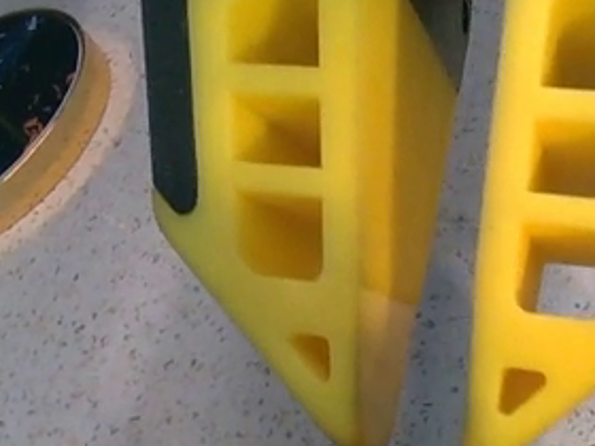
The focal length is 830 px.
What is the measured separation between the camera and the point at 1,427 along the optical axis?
1.072 feet

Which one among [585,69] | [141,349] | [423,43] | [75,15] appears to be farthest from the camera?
[75,15]

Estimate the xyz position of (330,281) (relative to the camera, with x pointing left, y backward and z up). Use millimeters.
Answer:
(-4, -93, -7)

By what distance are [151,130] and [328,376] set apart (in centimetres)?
3.5

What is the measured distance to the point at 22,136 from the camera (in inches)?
15.88

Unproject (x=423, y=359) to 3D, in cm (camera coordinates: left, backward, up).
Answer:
(-4.0, -25.6, -4.3)

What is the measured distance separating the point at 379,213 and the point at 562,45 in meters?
0.028

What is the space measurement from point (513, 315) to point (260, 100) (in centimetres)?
3.6

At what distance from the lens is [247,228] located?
0.098 metres

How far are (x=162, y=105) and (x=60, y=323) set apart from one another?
0.266 metres

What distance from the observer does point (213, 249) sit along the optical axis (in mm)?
98

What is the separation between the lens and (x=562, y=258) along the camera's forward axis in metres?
0.089

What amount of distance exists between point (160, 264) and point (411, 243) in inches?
9.34

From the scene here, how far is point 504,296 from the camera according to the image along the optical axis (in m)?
0.085

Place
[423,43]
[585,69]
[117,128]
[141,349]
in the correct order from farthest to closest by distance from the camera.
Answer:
[117,128] > [141,349] > [423,43] > [585,69]

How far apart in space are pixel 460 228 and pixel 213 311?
0.316 ft

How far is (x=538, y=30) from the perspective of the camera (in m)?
0.080

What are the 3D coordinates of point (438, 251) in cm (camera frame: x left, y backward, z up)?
(-4.8, -27.8, -1.0)

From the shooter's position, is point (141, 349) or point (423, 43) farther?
point (141, 349)

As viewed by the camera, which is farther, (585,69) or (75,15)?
(75,15)

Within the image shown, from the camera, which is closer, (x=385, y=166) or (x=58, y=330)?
(x=385, y=166)

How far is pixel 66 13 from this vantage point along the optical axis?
0.457m

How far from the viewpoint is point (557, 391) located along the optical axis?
0.085 m
